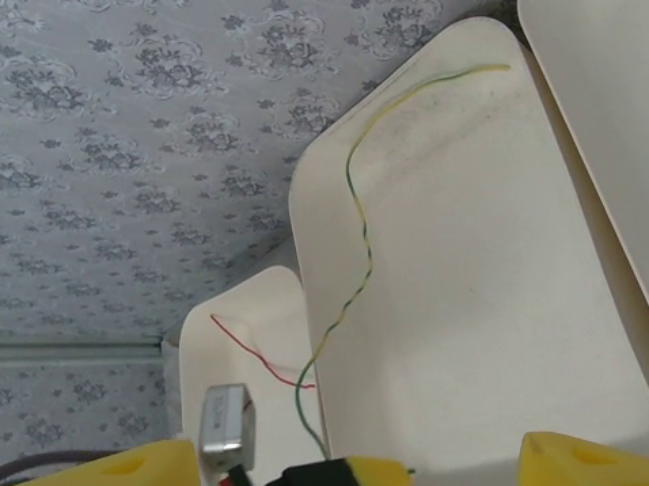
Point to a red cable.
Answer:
(254, 352)

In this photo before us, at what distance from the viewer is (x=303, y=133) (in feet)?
1.591

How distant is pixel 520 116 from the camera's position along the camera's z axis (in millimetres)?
414

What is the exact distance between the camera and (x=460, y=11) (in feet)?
1.272

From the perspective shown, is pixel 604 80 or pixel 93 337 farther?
pixel 93 337

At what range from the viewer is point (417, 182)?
0.489 meters

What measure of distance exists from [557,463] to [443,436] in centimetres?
38.4

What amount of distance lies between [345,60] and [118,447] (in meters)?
0.712

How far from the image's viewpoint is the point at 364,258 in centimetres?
52.4

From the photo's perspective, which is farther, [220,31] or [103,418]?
[103,418]

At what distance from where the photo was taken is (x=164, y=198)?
53.9 centimetres

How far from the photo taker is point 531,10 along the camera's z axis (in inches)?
13.39

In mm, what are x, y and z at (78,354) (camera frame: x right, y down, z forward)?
(-389, 178, 850)

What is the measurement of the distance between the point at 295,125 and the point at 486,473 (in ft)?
1.075

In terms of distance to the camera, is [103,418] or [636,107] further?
[103,418]

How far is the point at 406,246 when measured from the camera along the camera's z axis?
489 mm

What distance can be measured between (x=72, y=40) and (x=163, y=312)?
539 mm

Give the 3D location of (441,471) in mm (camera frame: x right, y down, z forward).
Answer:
(97, 190, 428)
